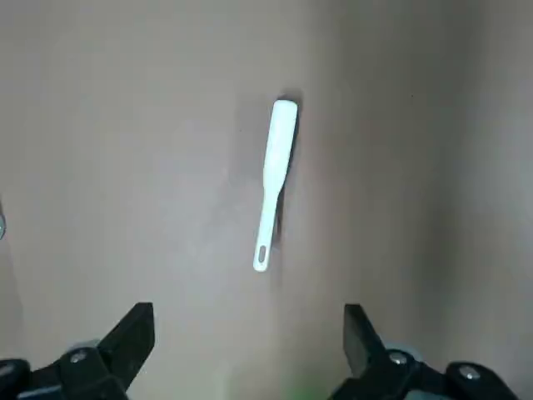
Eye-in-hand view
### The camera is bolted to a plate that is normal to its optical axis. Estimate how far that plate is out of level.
Approximately 10 degrees

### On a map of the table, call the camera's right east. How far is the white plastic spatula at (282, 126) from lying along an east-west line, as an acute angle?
Approximately 81 degrees

